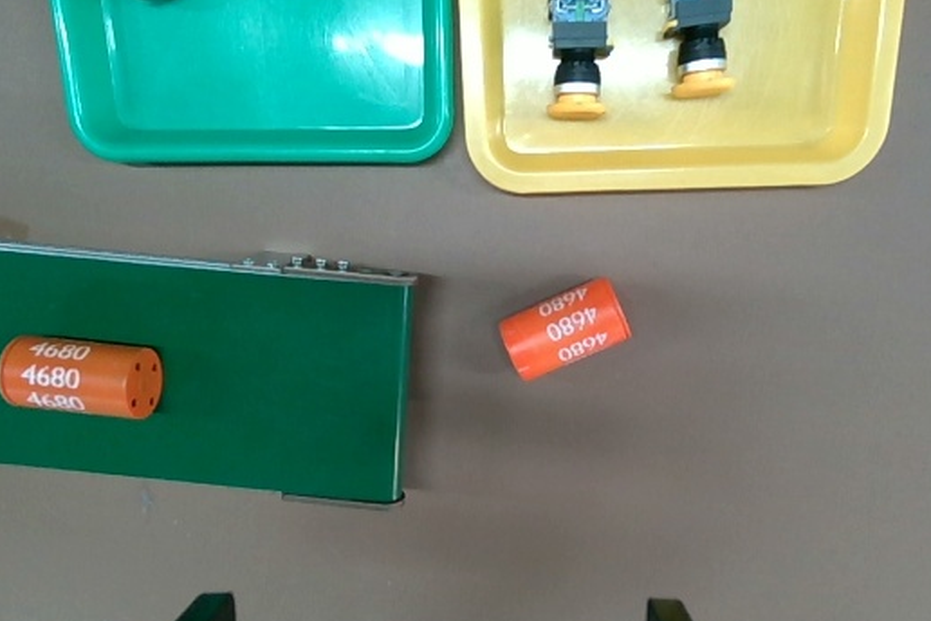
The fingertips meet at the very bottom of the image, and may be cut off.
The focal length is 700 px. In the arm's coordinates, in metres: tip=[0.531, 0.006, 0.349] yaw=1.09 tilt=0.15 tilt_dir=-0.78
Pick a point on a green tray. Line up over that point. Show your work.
Green tray: pixel (249, 69)
Going straight down, the gripper lands at: (495, 319)
Error right in the image ≈ -0.162 m
Error up in the image ≈ 0.172 m
Image right, in the arm's axes = (cos(yaw), sin(yaw)) = (cos(1.09), sin(1.09)) = (0.462, 0.887)
Image up, in the arm's axes = (-sin(yaw), cos(yaw)) = (-0.887, 0.462)
Move = error right × image right + error up × image up = -0.162 × (0.462, 0.887) + 0.172 × (-0.887, 0.462) = (-0.227, -0.064) m
Target = tip + move = (0.531, 0.006) + (-0.227, -0.064) = (0.304, -0.058) m
Distance to move = √((-0.227)² + (-0.064)²) = 0.236 m
Lined up to begin with (within 0.02 m)? 0.236 ≥ 0.02, so no
